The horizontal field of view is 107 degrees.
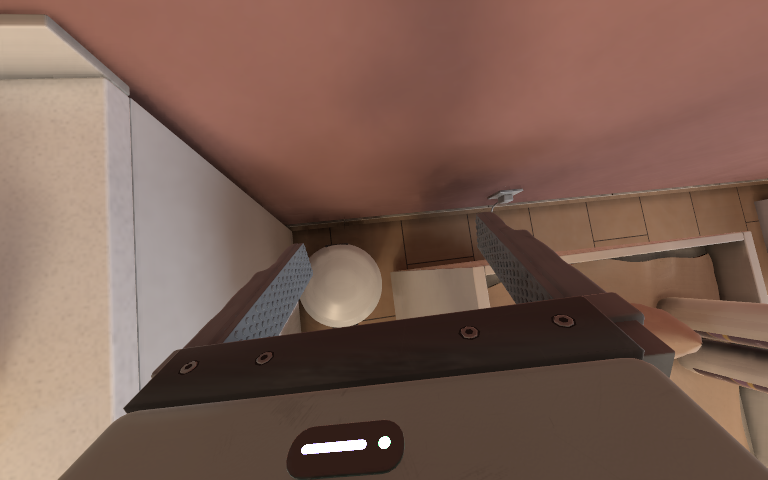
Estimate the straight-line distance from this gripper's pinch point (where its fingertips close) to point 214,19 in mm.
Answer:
224

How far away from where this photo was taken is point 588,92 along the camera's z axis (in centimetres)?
39.5

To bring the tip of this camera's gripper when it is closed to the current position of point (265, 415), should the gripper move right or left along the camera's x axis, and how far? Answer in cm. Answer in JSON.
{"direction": "left", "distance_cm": 2.7}

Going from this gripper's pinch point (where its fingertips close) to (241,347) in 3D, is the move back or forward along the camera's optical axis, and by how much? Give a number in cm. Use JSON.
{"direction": "back", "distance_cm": 10.9}

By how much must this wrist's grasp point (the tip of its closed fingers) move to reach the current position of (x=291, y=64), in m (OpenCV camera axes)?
(-0.094, -0.174, 0.090)

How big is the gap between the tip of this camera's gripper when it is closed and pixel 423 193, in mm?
679

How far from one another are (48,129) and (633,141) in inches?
35.99

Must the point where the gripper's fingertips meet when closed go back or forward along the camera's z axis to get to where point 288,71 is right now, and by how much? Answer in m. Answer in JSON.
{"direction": "forward", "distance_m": 0.099}

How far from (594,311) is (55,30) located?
1.181 ft

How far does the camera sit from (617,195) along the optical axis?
1275mm

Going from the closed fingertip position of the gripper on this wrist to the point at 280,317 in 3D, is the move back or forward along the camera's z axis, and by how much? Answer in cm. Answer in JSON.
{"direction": "back", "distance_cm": 4.5}

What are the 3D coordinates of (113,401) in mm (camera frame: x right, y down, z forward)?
(-211, 126, 221)

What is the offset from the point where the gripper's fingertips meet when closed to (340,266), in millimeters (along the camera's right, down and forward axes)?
(-125, 70, 606)

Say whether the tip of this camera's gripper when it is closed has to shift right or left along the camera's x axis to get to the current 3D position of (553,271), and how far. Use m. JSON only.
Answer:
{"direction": "right", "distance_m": 0.056}

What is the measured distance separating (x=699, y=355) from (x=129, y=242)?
2.555ft

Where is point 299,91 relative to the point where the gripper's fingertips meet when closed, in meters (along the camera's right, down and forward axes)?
(-0.098, -0.169, 0.131)

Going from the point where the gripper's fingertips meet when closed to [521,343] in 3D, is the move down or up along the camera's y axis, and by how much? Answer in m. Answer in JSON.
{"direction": "down", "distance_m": 0.018}

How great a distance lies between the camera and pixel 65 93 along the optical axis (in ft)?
0.794

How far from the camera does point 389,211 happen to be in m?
1.042

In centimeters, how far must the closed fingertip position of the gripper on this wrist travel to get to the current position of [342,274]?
62.0
